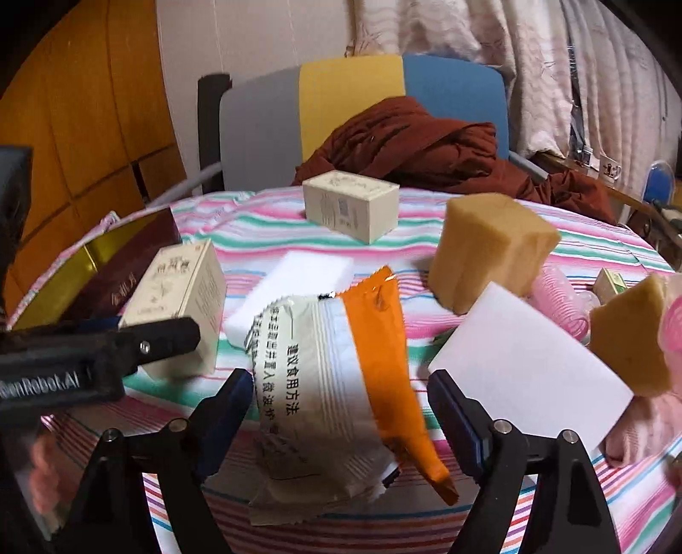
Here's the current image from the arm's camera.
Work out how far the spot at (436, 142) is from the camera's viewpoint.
Approximately 11.3in
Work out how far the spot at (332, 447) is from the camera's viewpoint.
Approximately 3.3in
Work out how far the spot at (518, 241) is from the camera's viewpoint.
Approximately 4.8in
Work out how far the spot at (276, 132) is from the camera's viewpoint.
Approximately 31.4in
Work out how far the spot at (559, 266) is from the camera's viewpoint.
Approximately 8.0in
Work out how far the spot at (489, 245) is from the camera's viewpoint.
Approximately 5.3in
